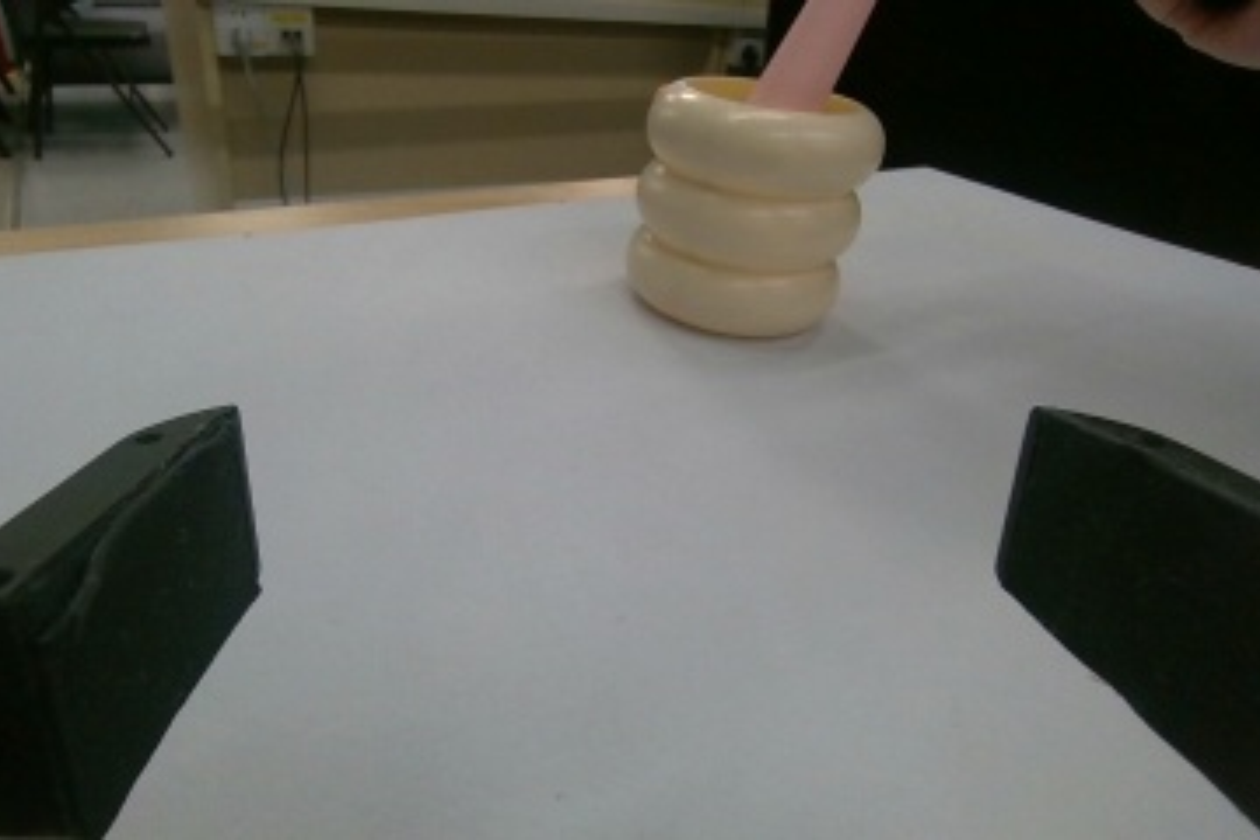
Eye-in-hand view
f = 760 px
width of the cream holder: 9.7 centimetres
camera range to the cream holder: 31.7 centimetres
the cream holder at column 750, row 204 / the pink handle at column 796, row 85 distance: 5.2 centimetres
